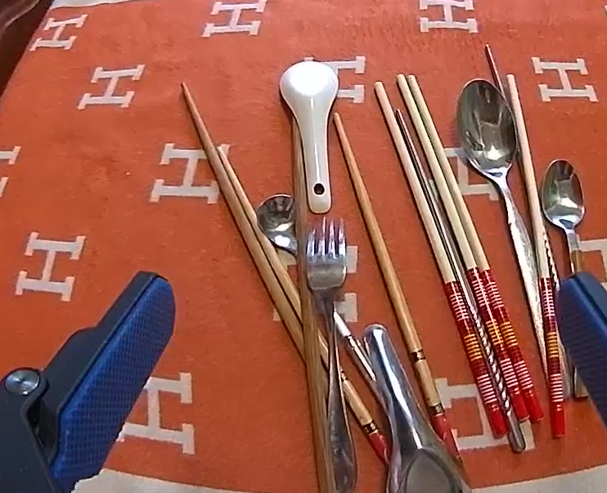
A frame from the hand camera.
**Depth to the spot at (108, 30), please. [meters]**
0.395

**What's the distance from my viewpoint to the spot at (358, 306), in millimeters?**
279

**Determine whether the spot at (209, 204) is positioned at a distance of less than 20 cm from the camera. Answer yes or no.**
no

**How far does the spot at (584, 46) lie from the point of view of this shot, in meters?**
0.336

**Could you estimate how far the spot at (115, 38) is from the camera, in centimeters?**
39.0

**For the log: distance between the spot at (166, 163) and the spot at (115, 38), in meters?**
0.152

